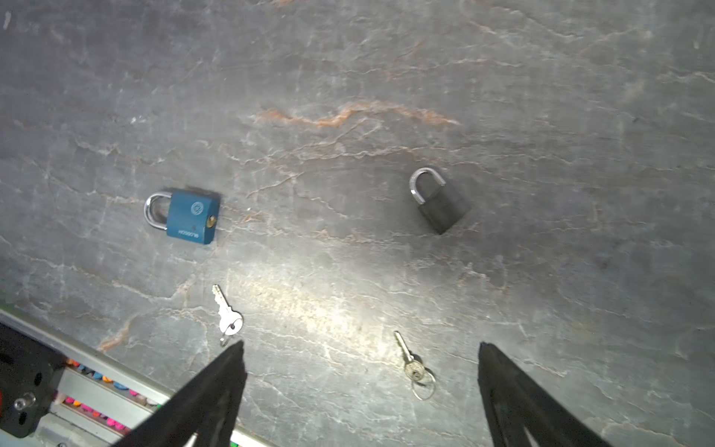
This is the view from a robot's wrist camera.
### Let me know the depth of the point at (470,51).
Options: 45.5 centimetres | 21.5 centimetres
21.5 centimetres

### Let me know the depth of the point at (78,153).
Options: 23.3 centimetres | 15.4 centimetres
23.3 centimetres

### Let me know the depth of the point at (456,241).
Options: 43.9 centimetres | 30.4 centimetres | 21.1 centimetres | 14.7 centimetres
21.1 centimetres

### Let me know the depth of the point at (437,162).
Options: 21.4 centimetres | 36.8 centimetres | 63.1 centimetres
21.4 centimetres

### Let me know the depth of the point at (657,99).
Options: 33.5 centimetres | 20.6 centimetres
20.6 centimetres

### Let me know the depth of the point at (444,160).
Options: 21.4 centimetres | 11.1 centimetres | 5.8 centimetres
21.4 centimetres

